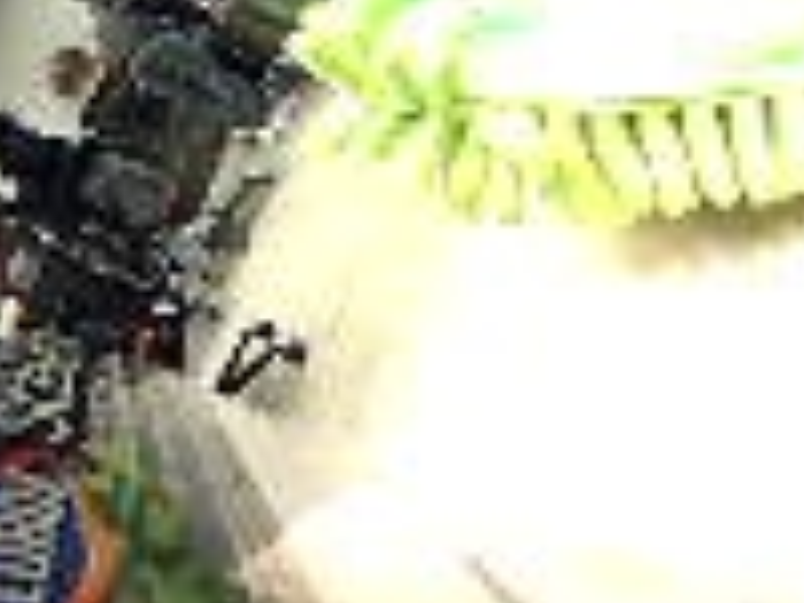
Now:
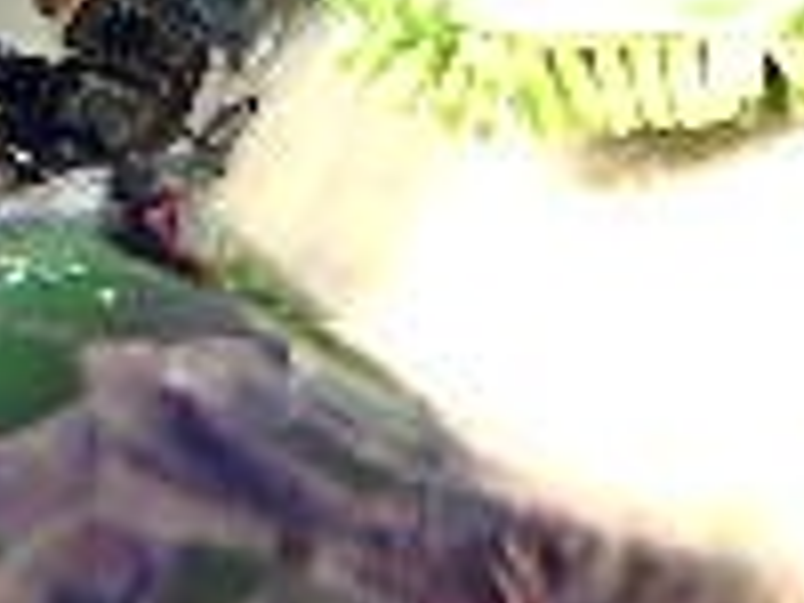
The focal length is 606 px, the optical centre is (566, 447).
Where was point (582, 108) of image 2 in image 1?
[627, 187]
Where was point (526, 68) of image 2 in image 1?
[558, 141]
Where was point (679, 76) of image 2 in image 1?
[743, 142]
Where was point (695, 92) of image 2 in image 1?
[763, 161]
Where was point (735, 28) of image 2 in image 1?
out of view
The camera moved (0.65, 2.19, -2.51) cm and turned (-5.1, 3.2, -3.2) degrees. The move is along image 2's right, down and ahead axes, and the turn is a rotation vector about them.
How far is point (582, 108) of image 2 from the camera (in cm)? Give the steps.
In image 1: (627, 187)
Lens distortion: too large to triangulate
Depth by eye ≈ 15.6 cm
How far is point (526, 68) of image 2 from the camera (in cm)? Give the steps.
In image 1: (558, 141)
Lens distortion: too large to triangulate
Depth by eye ≈ 14.9 cm
